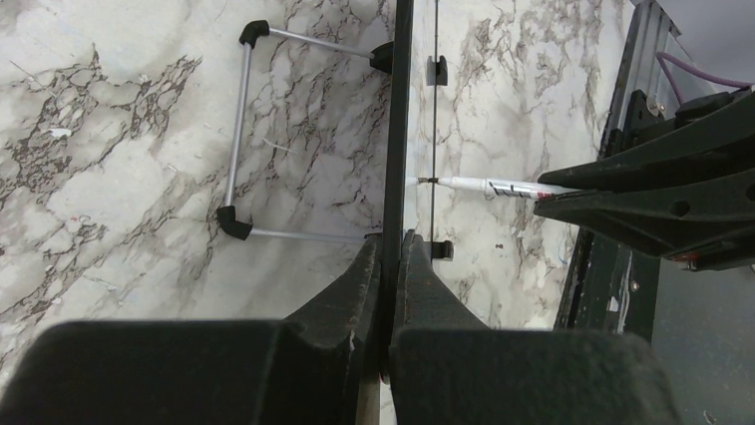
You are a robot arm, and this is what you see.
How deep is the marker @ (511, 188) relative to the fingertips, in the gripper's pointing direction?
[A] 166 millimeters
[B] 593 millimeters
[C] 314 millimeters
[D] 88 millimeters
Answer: D
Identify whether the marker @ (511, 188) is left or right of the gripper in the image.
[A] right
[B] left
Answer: A
